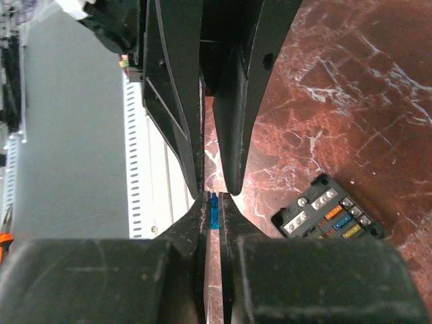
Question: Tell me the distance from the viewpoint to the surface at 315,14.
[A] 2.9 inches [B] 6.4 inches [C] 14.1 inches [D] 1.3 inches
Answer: C

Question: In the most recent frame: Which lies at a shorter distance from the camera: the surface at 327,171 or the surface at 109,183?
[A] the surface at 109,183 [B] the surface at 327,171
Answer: B

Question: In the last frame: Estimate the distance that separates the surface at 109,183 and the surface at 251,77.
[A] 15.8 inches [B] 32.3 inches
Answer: A

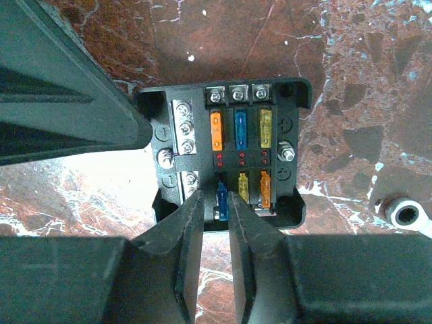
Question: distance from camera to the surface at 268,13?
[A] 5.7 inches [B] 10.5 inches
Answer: A

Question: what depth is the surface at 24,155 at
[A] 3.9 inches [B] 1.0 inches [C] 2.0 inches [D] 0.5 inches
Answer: A

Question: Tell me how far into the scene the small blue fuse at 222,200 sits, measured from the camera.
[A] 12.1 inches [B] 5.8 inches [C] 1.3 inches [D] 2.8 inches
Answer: B

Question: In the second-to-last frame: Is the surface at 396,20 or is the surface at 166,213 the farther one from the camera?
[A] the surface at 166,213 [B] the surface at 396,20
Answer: A

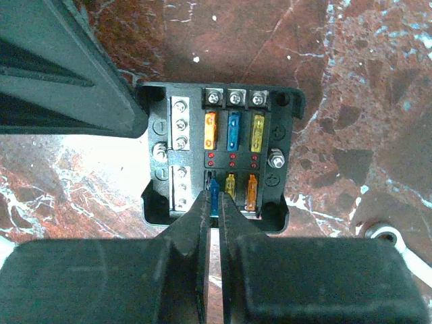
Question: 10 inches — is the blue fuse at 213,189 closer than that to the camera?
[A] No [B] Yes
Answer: B

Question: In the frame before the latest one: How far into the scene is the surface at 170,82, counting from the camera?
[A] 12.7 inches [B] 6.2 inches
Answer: B

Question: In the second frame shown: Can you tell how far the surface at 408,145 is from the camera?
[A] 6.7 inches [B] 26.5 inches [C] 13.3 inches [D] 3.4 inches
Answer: A

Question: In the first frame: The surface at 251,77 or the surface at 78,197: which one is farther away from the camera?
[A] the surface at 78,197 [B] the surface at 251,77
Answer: A

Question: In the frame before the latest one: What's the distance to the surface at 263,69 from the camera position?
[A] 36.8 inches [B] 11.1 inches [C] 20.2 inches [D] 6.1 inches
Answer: D

